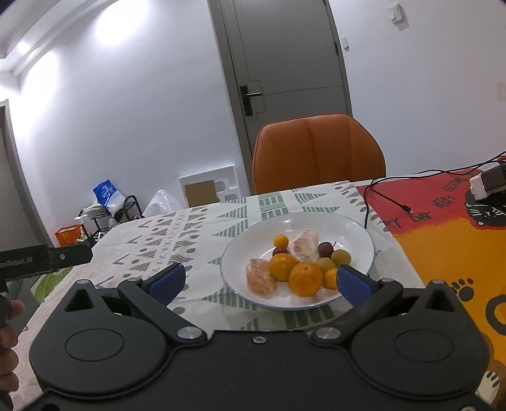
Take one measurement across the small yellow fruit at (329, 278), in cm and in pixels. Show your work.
Physical size ≈ 2.3 cm
Opposite edges: (329, 289), (330, 269)
Size in the image = sqrt((330 - 329)^2 + (289 - 269)^2) = 20 px
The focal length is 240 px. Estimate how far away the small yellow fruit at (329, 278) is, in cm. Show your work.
Distance = focal length * physical size / size in the image = 240 * 2.3 / 20 = 27.6 cm
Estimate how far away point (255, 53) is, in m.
1.44
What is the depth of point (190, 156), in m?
1.76
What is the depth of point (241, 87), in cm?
154.4
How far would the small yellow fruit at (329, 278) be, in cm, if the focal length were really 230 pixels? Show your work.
Distance = focal length * physical size / size in the image = 230 * 2.3 / 20 = 26.4 cm
